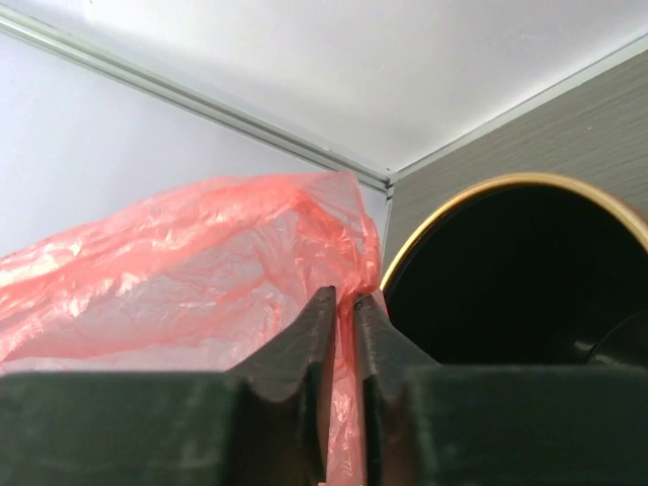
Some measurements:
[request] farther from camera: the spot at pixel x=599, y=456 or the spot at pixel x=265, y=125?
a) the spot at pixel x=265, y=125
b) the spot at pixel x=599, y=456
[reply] a)
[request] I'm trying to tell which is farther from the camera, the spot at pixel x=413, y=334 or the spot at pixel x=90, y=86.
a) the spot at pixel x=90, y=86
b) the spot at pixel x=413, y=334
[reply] a)
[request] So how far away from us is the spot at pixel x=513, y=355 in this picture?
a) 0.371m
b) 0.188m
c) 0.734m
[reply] a)
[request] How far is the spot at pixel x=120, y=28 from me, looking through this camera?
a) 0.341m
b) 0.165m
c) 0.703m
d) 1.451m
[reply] c)
